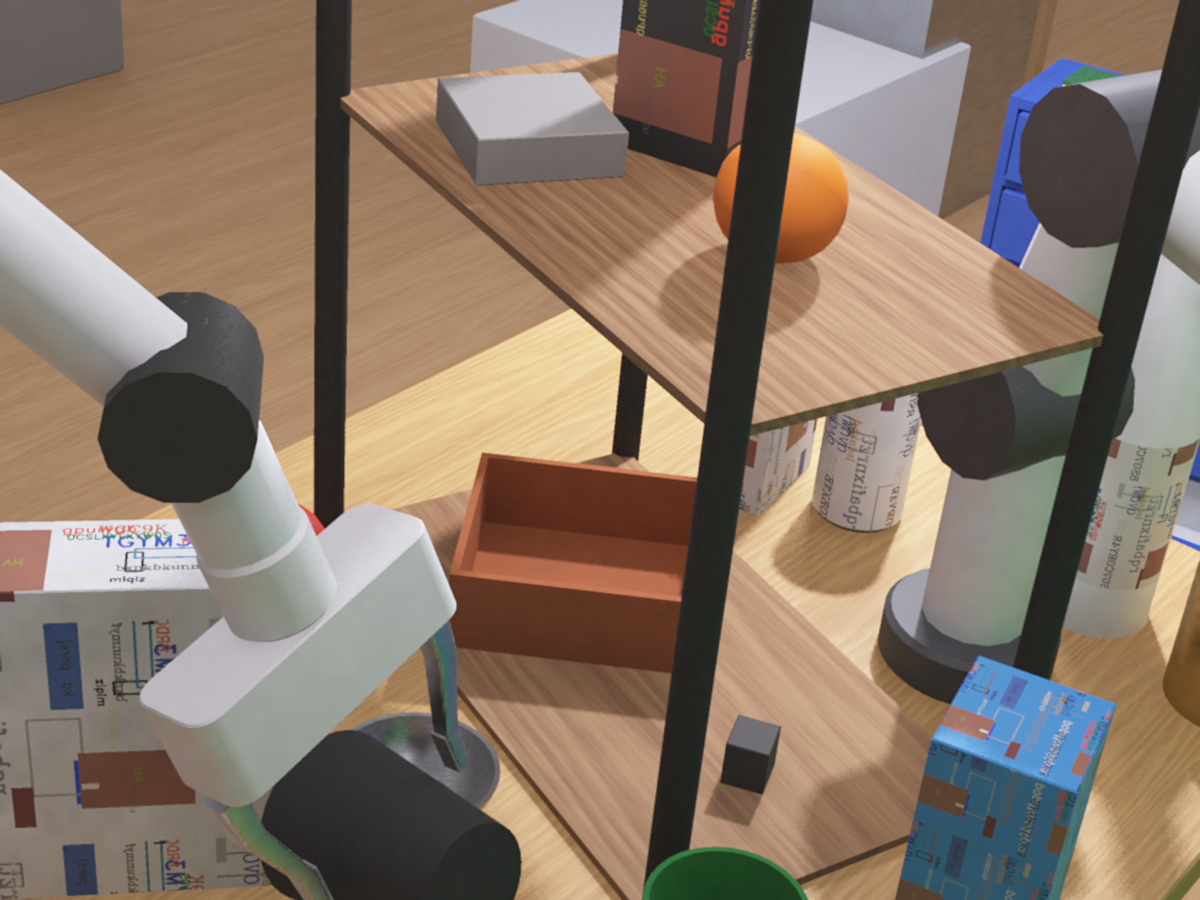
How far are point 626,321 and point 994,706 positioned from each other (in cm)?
25.1

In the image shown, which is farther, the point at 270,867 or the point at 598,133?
the point at 598,133

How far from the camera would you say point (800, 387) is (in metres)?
0.888

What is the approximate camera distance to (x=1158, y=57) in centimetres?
411.1

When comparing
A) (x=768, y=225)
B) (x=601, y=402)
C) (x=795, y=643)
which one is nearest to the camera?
(x=768, y=225)

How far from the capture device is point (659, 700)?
3.868 ft

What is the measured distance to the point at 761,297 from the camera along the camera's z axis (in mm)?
804

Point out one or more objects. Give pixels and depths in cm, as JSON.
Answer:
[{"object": "block", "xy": [750, 754], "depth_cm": 110.1}, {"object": "cup", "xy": [386, 828], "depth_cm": 86.0}]

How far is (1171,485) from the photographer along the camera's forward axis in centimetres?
122.3

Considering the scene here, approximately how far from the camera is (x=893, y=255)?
39.99 inches

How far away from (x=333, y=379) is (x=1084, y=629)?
524 mm

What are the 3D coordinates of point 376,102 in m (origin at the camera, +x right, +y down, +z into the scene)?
(-0.132, -0.205, 1.135)

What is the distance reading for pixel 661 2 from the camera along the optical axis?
3.456ft

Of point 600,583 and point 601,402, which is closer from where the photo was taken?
point 600,583

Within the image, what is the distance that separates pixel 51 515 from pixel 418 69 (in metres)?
1.608

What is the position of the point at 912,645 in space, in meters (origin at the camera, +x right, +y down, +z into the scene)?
(0.196, 0.123, 1.205)

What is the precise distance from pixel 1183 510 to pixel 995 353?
167.1cm

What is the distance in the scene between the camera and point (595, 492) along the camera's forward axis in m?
1.301
